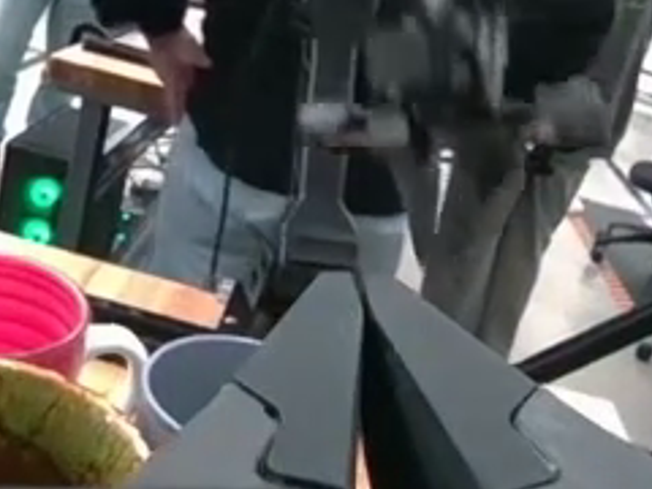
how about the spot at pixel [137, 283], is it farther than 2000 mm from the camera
no

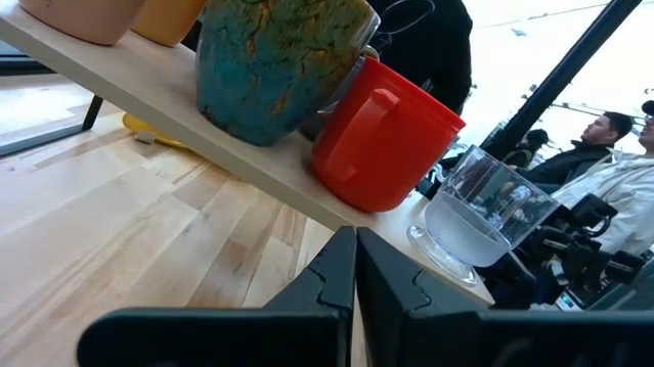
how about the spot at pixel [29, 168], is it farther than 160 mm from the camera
yes

